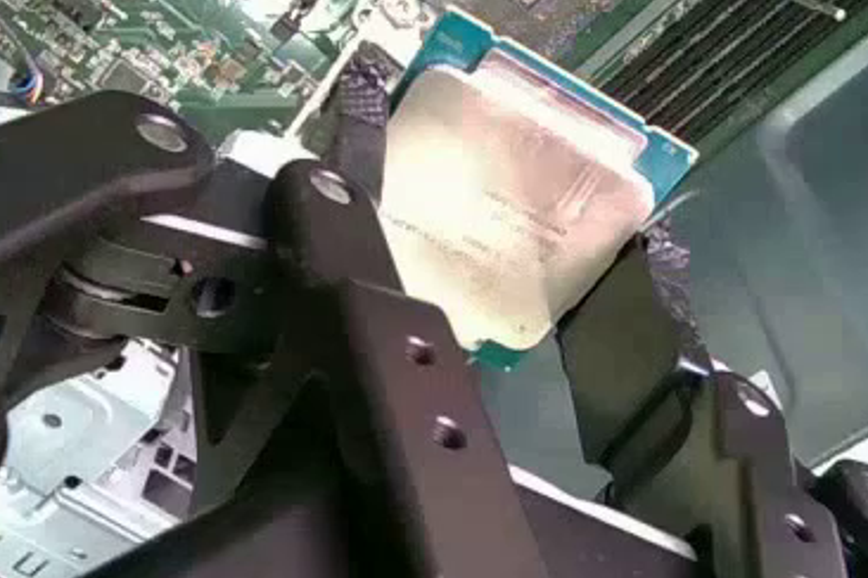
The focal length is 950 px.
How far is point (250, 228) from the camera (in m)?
0.106
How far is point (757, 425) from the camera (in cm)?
11.3
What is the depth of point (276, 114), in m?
0.328
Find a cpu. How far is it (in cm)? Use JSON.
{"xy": [520, 193], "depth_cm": 14.3}
